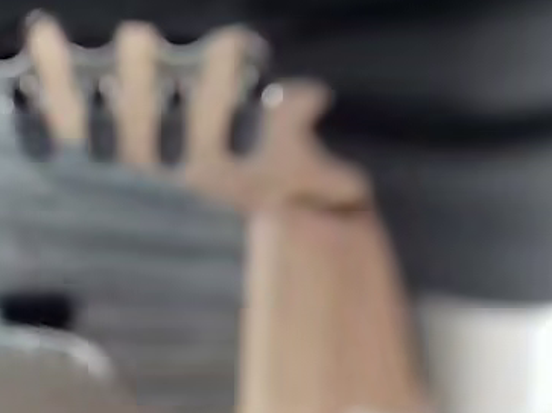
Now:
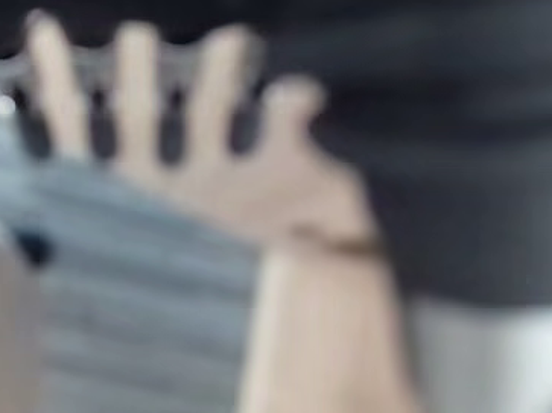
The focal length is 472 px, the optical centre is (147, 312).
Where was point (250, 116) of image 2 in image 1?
on the gripper
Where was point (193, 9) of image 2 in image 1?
on the gripper
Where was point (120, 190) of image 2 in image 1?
[120, 173]
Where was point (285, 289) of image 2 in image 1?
[274, 247]
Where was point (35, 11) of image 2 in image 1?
on the gripper
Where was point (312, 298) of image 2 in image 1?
[299, 253]
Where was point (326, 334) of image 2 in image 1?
[313, 281]
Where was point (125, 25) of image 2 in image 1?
on the gripper
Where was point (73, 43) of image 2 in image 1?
on the gripper
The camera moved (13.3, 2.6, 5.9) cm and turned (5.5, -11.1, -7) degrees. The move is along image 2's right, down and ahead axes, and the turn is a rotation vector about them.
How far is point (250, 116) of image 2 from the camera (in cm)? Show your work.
Same point in image 1: it moves with the camera, so can't triangulate
Depth by eye ≈ 11.8 cm
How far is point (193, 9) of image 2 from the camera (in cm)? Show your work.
Same point in image 1: it moves with the camera, so can't triangulate
Depth by eye ≈ 7.9 cm
